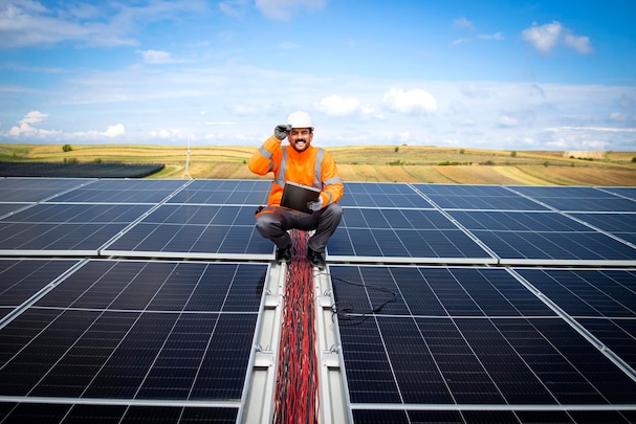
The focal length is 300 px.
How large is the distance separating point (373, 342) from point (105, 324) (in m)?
3.24

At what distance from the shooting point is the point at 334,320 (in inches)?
150

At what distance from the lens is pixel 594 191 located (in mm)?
10555

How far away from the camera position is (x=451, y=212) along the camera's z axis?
25.8 ft

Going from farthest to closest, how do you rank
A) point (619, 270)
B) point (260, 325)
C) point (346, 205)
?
point (346, 205)
point (619, 270)
point (260, 325)

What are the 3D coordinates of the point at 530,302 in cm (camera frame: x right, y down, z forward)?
(304, 129, 432)

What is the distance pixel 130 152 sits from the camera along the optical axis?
37.7 metres

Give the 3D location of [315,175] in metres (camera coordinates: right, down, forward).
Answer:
(-0.04, -0.68, 5.57)

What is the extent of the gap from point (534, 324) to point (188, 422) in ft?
13.5

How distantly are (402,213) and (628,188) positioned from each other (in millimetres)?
9792

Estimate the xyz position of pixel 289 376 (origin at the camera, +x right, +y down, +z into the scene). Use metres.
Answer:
(-0.31, 1.81, 3.32)

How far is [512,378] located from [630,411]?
3.02 ft

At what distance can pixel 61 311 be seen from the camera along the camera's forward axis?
12.6ft

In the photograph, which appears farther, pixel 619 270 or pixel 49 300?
pixel 619 270

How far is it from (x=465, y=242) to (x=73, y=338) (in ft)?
21.0

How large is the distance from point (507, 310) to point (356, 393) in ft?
8.48

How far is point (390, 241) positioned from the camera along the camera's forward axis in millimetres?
6052

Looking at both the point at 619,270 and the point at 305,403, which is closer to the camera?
the point at 305,403

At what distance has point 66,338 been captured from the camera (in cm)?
344

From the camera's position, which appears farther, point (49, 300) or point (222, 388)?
point (49, 300)

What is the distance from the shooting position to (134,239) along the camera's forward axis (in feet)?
18.7

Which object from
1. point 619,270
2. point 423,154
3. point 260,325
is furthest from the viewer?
point 423,154

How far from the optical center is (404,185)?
405 inches
